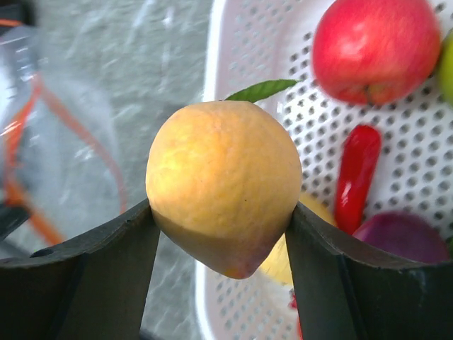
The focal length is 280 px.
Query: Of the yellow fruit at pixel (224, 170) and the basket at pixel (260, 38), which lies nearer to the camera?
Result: The yellow fruit
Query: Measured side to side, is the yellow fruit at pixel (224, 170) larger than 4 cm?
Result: Yep
